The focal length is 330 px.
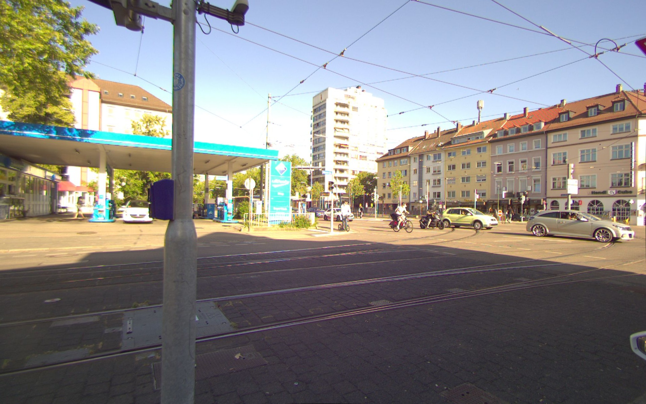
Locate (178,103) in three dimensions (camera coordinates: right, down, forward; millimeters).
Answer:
(-718, -474, 1613)

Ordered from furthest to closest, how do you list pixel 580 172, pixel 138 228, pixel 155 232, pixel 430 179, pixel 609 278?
pixel 430 179, pixel 580 172, pixel 138 228, pixel 155 232, pixel 609 278

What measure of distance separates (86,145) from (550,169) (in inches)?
2423

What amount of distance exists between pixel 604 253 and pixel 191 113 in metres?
12.8

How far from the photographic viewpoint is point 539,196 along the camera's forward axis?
5495 centimetres

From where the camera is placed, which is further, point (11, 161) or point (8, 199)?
point (11, 161)

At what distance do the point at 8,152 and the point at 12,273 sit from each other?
2579cm

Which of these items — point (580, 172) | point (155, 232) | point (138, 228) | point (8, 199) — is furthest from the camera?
point (580, 172)

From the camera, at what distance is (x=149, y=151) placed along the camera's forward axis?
23.0 meters

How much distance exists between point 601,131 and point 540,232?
43.6 m

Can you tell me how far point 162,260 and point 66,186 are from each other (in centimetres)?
4812

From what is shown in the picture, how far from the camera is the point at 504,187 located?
60764mm

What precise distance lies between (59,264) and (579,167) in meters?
62.5

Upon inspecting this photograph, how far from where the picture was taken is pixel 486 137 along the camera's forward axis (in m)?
63.5

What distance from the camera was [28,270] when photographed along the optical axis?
21.1ft

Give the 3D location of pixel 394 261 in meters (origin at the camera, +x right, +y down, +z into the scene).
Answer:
(1.67, 1.32, 8.06)

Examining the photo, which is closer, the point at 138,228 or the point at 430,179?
the point at 138,228

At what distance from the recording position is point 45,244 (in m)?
11.6

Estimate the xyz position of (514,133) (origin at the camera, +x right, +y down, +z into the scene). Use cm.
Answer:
(3342, -1212, 5867)

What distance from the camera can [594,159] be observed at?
49.0 meters

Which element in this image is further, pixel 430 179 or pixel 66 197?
pixel 430 179

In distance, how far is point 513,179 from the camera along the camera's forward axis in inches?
2339

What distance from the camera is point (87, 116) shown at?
4858 cm
